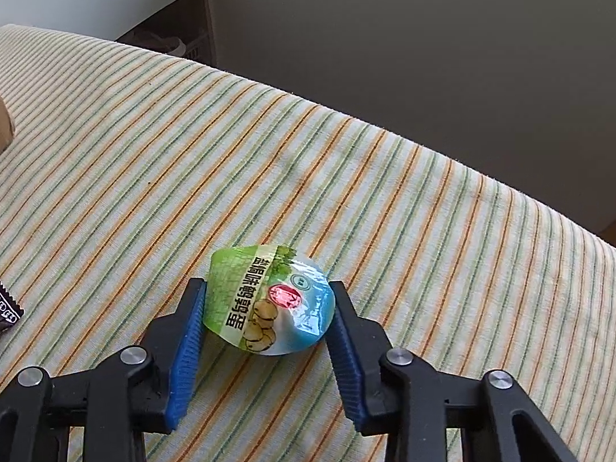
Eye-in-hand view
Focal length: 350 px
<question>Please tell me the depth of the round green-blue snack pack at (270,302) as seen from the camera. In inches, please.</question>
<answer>I'd estimate 4.0 inches.</answer>
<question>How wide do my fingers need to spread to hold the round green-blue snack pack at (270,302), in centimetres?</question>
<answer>Best guess: 4.1 centimetres.</answer>
